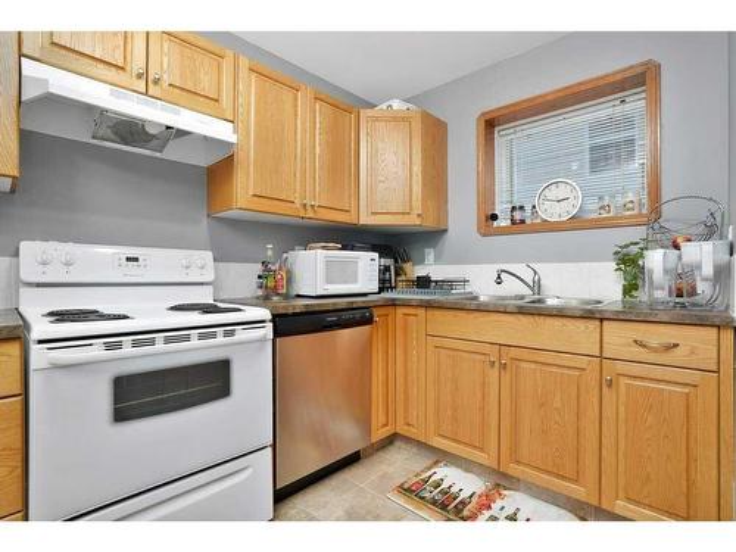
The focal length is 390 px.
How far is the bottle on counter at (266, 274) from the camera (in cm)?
225.4
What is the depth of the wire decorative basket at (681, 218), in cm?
186.8
